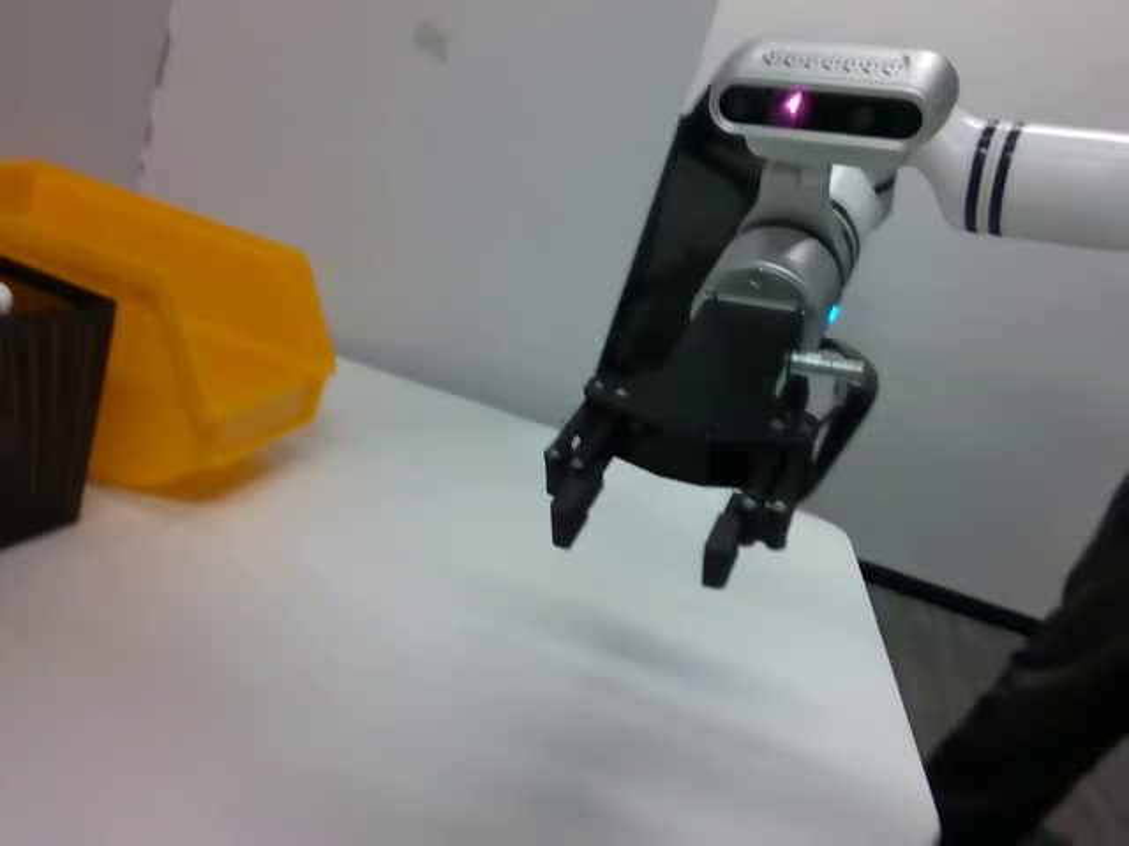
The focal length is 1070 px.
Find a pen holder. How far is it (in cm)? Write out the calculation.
Location: (57, 326)
Edge pixels: (57, 279), (57, 526)
Span in the image = 526 − 279 = 247 px
True span ≈ 10.9 cm
Depth = focal length × true span / span in the image = 1070 × 10.9 / 247 = 47.2 cm
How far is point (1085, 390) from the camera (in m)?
2.715
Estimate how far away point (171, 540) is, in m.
0.511
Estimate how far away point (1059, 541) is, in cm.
286.5
